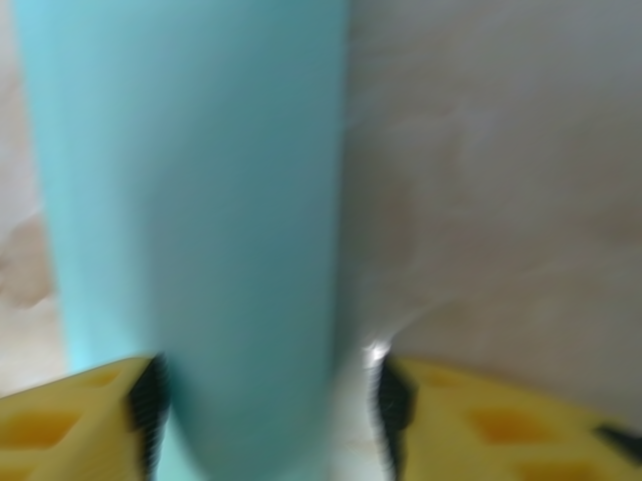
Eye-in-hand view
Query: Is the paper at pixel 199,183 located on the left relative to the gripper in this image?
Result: Yes
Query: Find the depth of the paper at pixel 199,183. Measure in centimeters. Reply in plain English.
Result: The depth of the paper at pixel 199,183 is 10.2 centimetres.
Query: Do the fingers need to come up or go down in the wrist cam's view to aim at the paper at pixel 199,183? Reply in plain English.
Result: In this camera frame, the fingers aim at the paper at pixel 199,183 once they move up.
